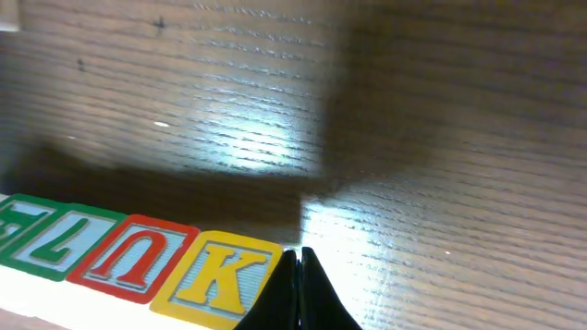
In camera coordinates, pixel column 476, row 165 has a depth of 3.9 in.
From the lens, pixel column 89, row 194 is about 5.2 in away.
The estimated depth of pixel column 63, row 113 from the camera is 4.8 in.
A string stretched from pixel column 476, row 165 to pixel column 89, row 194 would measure 6.1 in.
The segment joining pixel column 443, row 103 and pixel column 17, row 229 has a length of 6.2 in.
